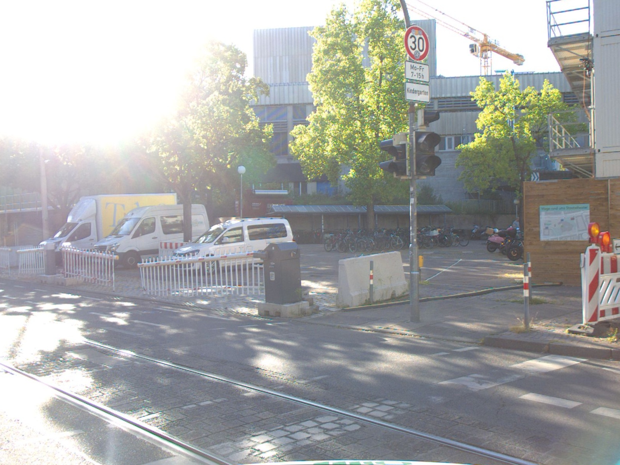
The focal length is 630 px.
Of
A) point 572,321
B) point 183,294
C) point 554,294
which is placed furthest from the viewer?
point 183,294

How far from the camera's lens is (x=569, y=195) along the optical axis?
15.1 metres

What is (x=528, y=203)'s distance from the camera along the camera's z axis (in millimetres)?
15783

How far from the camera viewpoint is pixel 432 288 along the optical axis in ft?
50.1

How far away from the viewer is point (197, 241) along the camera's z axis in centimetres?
2382

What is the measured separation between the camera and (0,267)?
27675 millimetres

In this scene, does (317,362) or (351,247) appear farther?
(351,247)

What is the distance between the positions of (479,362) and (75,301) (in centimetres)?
1226

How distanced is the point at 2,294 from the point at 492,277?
47.4ft

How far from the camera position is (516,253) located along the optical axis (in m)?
23.7

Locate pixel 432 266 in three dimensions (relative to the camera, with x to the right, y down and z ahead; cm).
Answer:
(433, 114, 2197)

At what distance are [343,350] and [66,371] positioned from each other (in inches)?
138

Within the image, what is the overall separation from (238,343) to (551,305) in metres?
6.12

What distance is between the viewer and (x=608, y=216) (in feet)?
48.0

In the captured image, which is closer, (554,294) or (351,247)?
(554,294)

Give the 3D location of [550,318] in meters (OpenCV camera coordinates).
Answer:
(3.93, 1.34, 10.12)

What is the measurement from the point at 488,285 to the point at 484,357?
7.98 metres

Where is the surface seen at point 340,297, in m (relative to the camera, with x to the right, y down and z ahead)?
(0.66, 1.33, 13.53)

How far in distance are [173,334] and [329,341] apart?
2668 millimetres

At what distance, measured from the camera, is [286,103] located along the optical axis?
6480 cm

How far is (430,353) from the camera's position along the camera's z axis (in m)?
8.31

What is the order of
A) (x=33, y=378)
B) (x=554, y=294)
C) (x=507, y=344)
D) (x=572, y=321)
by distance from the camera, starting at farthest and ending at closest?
1. (x=554, y=294)
2. (x=572, y=321)
3. (x=507, y=344)
4. (x=33, y=378)
